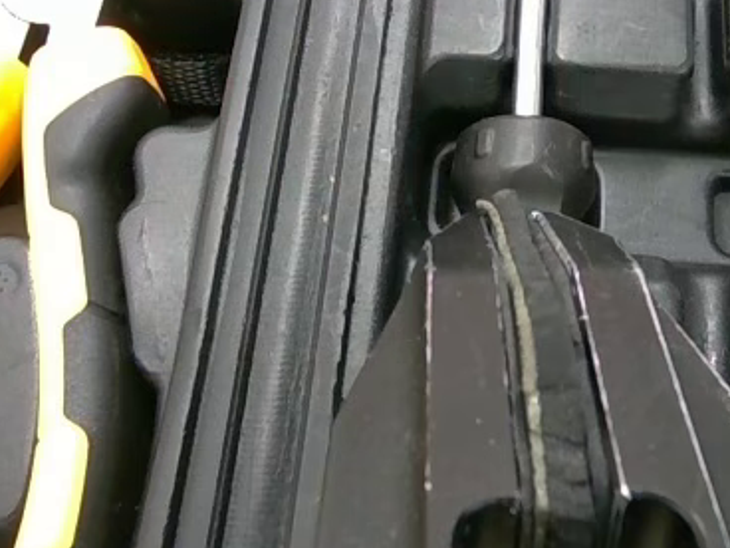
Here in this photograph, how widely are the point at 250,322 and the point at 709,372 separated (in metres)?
0.054

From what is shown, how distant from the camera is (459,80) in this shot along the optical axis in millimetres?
108

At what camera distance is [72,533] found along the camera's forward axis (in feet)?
0.322

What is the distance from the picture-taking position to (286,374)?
0.310 ft

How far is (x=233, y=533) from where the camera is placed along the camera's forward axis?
89 mm

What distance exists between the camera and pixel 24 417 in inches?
4.10

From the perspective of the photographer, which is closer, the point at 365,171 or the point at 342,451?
the point at 342,451

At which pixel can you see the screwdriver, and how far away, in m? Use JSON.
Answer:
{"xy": [524, 153], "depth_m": 0.100}

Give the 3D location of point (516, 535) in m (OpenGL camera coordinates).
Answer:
(0.011, -0.019, -0.057)

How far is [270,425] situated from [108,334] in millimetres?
26

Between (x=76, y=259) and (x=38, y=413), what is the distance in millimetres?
20

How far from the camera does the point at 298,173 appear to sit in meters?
0.104

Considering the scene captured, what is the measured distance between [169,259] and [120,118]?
0.075ft

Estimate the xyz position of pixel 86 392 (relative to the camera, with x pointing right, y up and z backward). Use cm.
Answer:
(-3.4, -1.4, -10.2)

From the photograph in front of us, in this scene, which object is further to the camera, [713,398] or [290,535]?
[290,535]

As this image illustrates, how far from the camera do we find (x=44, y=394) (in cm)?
10.3

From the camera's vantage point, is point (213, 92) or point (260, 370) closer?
point (260, 370)

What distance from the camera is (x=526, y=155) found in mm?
100
